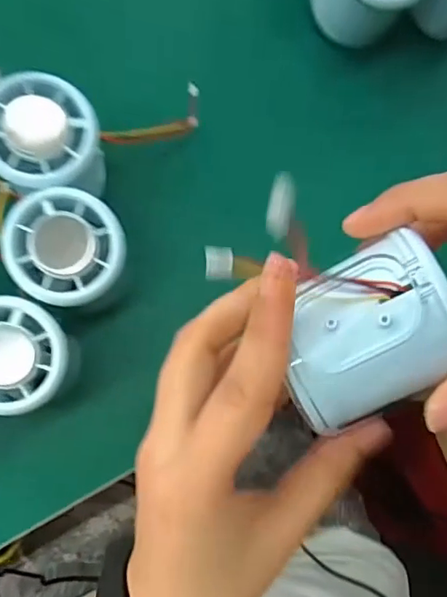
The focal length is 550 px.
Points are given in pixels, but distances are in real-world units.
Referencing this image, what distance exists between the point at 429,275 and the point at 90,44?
0.322m

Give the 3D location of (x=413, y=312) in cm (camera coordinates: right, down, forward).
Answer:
(5.8, 0.5, 16.6)

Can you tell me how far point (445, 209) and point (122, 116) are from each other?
12.16 inches

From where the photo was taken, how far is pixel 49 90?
0.296 meters

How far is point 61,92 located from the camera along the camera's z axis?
29.6 centimetres

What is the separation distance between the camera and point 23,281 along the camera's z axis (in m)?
0.277

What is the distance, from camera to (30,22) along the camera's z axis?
14.84 inches

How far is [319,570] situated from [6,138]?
378 millimetres

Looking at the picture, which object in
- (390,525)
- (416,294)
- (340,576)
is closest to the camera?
(416,294)

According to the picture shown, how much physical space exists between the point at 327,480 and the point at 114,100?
32.4 centimetres

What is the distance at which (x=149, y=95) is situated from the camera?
0.436m

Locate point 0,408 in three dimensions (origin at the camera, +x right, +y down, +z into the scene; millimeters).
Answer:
(-109, 55, 267)

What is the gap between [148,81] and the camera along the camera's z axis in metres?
0.433

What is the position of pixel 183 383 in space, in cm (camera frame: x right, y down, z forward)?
(-1.4, 3.1, 19.4)

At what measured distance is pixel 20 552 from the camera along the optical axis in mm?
483

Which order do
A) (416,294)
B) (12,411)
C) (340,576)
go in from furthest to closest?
(340,576)
(12,411)
(416,294)

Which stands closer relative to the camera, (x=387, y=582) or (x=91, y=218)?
(x=91, y=218)

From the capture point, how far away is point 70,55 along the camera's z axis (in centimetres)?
39.6

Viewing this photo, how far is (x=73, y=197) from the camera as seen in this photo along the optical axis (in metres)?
0.284

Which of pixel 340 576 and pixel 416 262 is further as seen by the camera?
pixel 340 576

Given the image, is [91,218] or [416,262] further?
[91,218]

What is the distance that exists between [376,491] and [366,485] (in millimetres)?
12
